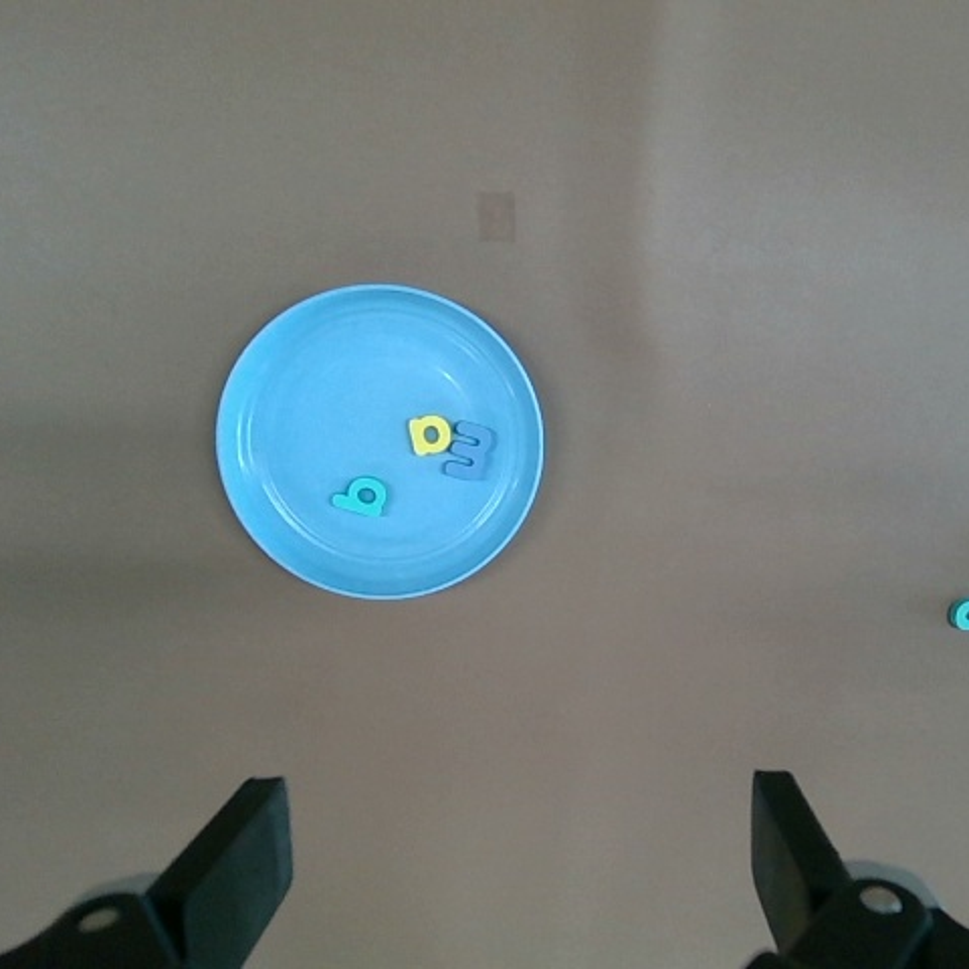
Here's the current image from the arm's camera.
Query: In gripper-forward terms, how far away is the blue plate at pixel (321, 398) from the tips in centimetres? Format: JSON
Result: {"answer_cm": 33.7}
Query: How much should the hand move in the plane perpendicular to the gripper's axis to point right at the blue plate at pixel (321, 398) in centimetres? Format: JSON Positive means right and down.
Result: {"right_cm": -14.9, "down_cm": -9.3}
